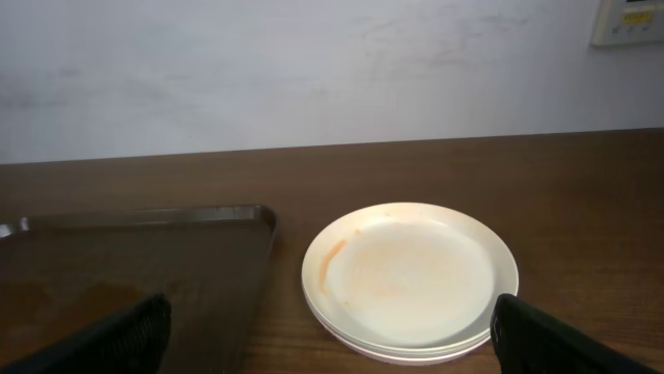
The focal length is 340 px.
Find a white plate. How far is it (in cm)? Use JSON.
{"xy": [409, 268], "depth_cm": 32.7}
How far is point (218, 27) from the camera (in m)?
0.542
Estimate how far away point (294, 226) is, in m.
0.413
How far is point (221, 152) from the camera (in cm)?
64.6
